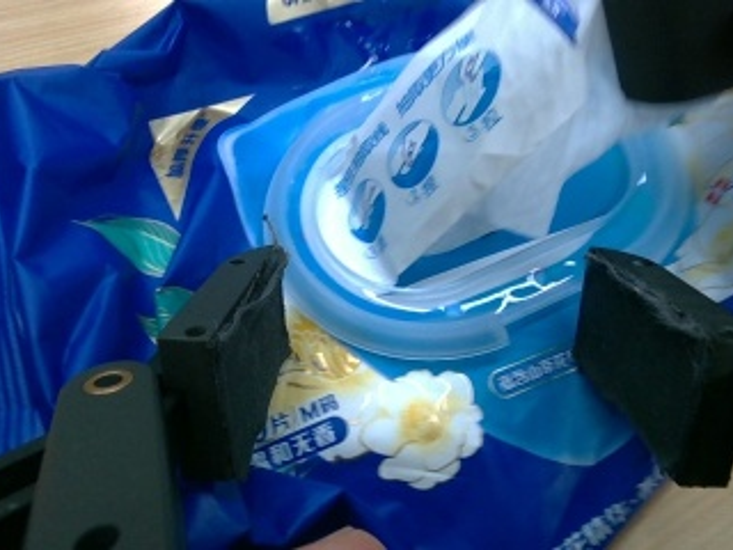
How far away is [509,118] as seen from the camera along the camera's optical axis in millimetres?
93

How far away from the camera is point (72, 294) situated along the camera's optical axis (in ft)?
0.285

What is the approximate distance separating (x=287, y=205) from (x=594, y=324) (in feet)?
0.209

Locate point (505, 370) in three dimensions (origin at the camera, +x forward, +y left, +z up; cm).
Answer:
(9.1, -2.6, -1.7)

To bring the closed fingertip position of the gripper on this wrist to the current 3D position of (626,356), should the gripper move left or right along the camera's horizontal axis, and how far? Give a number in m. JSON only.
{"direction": "right", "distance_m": 0.027}

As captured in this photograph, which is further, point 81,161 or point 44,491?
point 81,161

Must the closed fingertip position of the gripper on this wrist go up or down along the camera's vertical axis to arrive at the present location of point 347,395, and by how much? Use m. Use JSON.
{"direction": "down", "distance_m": 0.019}

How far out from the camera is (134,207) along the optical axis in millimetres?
101

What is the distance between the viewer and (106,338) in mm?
86

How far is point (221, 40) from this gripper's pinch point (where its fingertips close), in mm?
72

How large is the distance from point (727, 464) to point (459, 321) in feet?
0.149

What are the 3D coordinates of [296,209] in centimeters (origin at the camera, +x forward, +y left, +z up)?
(10.4, 1.4, 1.4)

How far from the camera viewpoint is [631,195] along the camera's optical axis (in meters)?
0.107

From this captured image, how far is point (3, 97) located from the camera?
10.3 centimetres

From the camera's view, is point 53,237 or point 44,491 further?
point 53,237

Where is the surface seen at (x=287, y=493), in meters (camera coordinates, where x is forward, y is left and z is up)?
(0.080, 0.013, -0.035)

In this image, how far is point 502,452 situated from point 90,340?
73mm

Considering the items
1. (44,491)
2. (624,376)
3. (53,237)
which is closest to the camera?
(44,491)

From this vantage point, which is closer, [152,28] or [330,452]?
[330,452]

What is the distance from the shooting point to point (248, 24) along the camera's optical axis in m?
0.115

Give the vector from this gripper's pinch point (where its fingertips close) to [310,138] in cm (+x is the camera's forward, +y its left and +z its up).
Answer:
(0.4, 2.6, 3.3)

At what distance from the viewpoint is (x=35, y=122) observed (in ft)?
0.339

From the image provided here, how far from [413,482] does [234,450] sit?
32 mm

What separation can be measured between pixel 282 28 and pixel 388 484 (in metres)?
0.102

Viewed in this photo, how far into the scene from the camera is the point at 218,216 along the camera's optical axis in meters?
0.102

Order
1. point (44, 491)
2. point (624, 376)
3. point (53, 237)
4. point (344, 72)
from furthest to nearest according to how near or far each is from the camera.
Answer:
1. point (344, 72)
2. point (53, 237)
3. point (624, 376)
4. point (44, 491)

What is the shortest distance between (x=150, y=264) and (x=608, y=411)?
90mm
